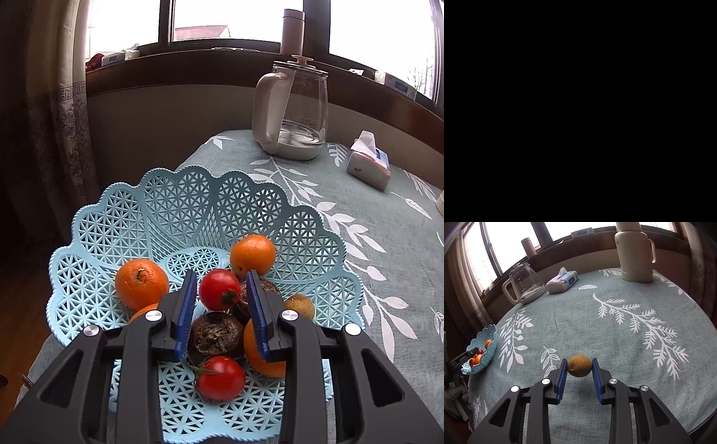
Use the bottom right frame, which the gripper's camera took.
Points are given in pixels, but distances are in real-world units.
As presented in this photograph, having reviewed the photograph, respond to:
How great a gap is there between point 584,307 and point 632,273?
0.697 ft

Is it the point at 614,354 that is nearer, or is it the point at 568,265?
the point at 614,354

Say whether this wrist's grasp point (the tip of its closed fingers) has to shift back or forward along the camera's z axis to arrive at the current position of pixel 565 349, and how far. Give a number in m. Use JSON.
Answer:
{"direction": "forward", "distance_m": 0.052}

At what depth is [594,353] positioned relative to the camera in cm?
15.7

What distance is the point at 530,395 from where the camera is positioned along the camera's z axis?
0.062 metres

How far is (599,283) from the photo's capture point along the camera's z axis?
332mm

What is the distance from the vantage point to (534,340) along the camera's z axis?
0.231 metres

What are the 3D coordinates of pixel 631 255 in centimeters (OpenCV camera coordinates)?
(16.2, -25.0, 23.0)

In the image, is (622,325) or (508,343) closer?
(622,325)

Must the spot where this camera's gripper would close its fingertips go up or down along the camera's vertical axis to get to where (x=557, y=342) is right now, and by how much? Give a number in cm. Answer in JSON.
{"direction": "up", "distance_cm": 2.2}

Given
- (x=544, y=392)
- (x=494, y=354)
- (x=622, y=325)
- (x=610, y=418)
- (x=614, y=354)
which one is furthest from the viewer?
(x=494, y=354)

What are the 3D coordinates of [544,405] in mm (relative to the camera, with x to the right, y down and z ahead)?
(-21, 44, 52)

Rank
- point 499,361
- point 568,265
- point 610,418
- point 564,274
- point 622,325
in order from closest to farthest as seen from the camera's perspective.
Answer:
1. point 610,418
2. point 622,325
3. point 499,361
4. point 564,274
5. point 568,265

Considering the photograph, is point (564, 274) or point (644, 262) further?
point (564, 274)

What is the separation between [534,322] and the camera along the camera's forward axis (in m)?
0.286

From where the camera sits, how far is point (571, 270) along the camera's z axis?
1.777 ft

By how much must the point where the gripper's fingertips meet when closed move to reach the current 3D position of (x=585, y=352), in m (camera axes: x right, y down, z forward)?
(0.009, -0.009, 0.034)

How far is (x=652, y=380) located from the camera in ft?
0.326

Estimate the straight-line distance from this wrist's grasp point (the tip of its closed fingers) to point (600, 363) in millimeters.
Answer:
32

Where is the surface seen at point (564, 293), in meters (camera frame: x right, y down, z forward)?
(-0.052, -0.146, 0.351)

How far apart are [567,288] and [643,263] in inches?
11.65

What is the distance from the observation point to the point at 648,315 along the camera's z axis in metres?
0.173

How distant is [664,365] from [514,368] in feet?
0.893

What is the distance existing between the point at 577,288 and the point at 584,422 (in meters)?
0.379

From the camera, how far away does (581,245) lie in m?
0.431

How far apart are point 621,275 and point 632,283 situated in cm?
12.1

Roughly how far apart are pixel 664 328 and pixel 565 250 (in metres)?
0.613
